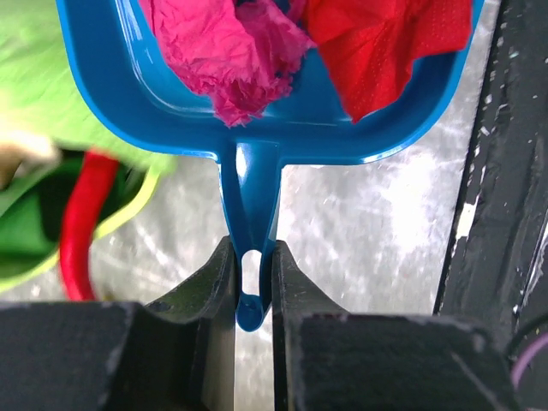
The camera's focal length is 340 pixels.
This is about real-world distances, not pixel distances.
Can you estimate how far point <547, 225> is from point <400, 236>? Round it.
11 cm.
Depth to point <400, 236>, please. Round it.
29 cm.
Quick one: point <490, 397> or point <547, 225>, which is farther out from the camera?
Point <547, 225>.
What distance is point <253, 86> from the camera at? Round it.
11 cm.
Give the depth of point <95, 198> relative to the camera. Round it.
24 cm.
